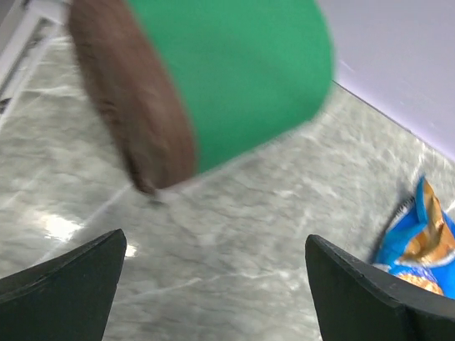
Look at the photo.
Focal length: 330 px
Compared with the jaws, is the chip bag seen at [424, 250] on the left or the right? right
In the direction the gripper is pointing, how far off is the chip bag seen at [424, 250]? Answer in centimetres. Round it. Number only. 6
